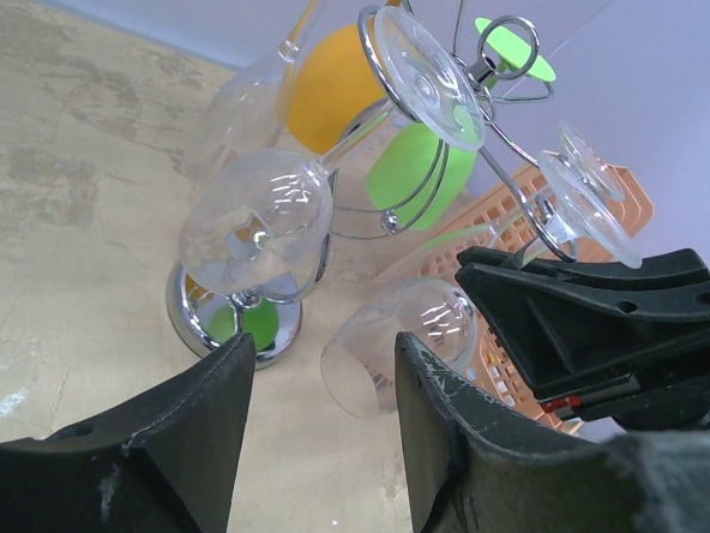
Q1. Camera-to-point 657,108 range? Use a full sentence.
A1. The camera is separated from point 657,108 by 0.769 m.

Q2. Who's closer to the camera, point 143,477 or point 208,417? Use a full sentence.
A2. Measured from the camera, the closer of point 143,477 and point 208,417 is point 143,477.

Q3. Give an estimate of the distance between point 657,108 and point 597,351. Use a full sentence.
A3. As the crow flies, point 657,108 to point 597,351 is 0.722 m.

